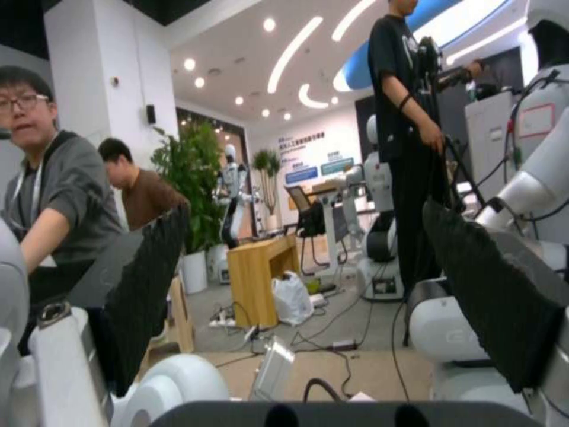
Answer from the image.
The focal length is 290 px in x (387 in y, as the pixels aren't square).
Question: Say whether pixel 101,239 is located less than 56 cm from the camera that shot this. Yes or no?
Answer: No.

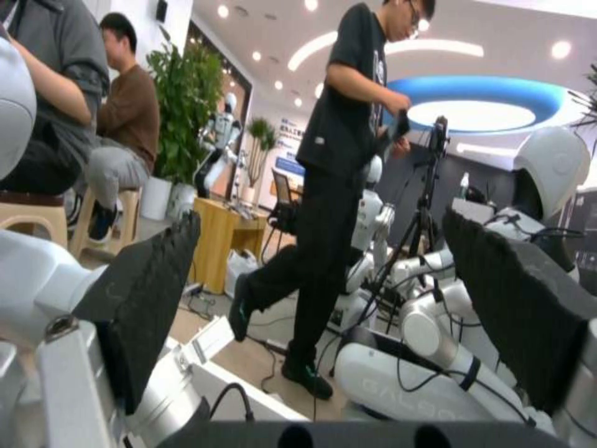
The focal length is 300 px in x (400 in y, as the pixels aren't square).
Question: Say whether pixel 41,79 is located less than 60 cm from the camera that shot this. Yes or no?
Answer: No.

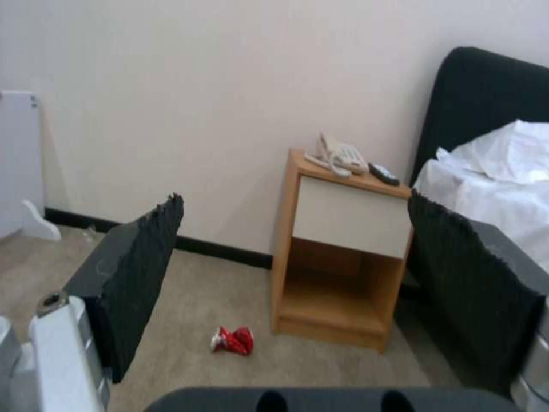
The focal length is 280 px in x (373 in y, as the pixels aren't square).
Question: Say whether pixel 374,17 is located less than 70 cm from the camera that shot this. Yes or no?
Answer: No.

